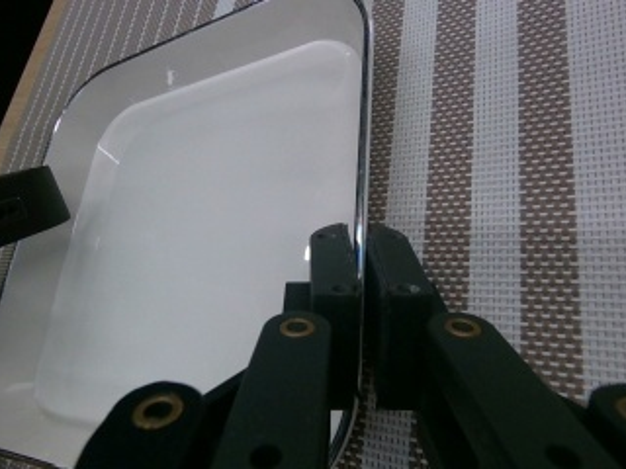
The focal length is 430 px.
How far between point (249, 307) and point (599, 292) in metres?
0.081

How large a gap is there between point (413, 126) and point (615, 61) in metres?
0.049

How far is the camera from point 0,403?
5.90 inches

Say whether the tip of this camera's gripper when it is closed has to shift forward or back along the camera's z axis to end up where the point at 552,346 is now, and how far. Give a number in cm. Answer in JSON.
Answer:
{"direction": "back", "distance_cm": 2.5}

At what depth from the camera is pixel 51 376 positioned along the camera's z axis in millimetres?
160

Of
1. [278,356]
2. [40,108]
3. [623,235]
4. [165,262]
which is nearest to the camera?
[278,356]

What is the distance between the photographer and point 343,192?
0.358 ft

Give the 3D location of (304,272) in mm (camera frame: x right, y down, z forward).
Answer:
(-2, 9, 105)

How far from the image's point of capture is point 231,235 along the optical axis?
5.14 inches

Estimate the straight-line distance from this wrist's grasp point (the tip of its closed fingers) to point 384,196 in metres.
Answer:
0.020

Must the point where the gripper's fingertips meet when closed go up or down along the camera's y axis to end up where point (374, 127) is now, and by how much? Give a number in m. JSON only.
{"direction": "up", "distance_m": 0.038}

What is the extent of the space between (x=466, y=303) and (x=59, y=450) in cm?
12.7

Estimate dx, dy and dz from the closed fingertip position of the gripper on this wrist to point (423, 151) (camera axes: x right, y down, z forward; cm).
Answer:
(2.0, -2.9, 0.4)

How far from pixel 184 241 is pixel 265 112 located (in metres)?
0.052

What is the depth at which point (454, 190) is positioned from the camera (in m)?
0.109

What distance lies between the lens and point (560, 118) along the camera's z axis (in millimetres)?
101

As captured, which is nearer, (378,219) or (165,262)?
(378,219)

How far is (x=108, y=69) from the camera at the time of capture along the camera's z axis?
0.184 m

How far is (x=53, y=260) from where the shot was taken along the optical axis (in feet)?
0.590

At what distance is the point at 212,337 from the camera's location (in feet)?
0.382

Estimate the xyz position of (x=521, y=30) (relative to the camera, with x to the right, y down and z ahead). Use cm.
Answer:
(5.7, -5.6, 11.4)

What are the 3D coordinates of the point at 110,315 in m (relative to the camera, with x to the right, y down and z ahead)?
(-0.072, 0.029, 0.153)

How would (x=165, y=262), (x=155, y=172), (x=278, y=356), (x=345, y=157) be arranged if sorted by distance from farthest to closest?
(x=155, y=172) → (x=165, y=262) → (x=345, y=157) → (x=278, y=356)

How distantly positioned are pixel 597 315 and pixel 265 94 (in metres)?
0.121

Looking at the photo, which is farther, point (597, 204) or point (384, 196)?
point (384, 196)

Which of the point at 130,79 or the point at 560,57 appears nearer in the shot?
the point at 560,57

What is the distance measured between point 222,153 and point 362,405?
0.322 ft
